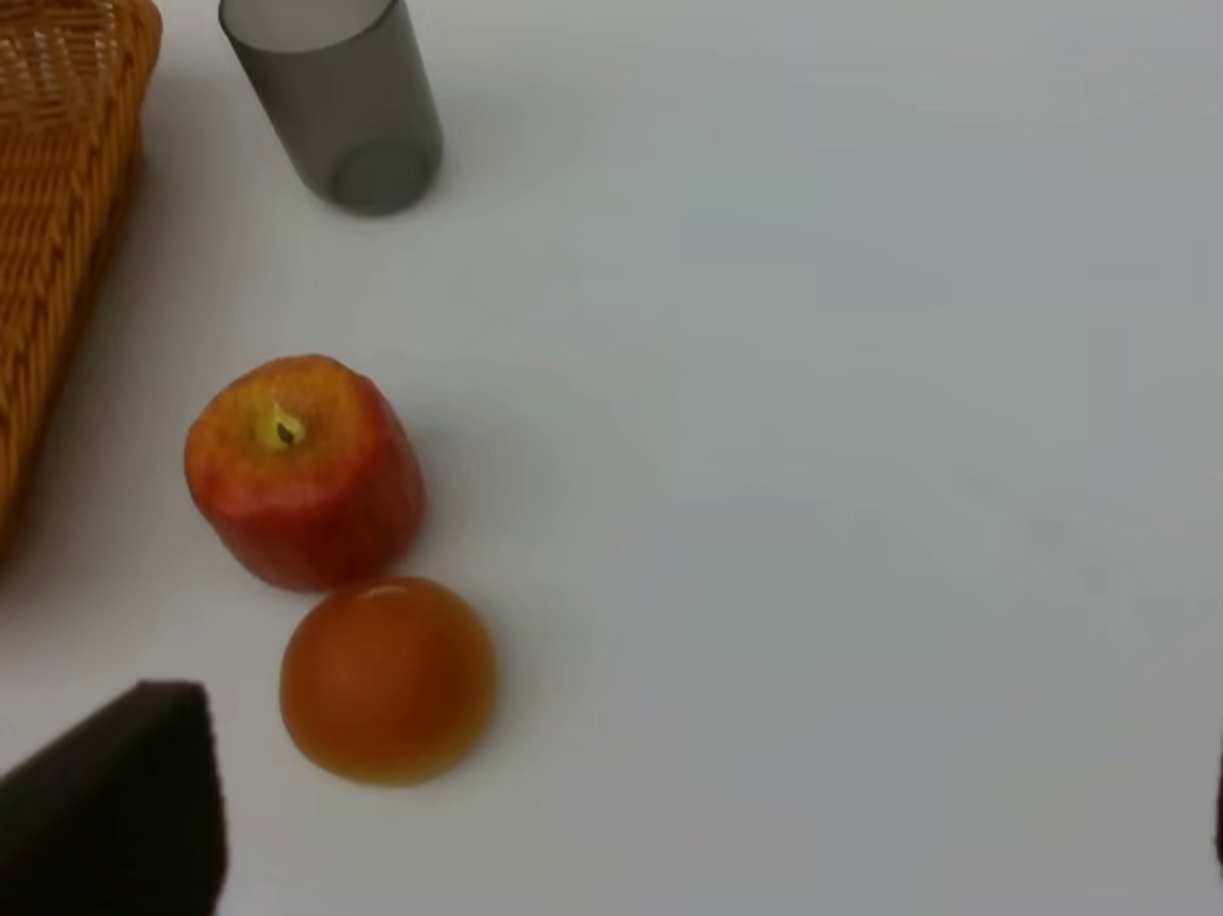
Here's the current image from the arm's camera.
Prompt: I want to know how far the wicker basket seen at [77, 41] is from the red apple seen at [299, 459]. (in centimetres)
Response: Estimated: 26.2 cm.

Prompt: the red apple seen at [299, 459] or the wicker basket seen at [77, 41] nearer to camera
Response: Looks like the red apple.

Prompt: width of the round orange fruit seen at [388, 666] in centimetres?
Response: It's about 6.4 cm across.

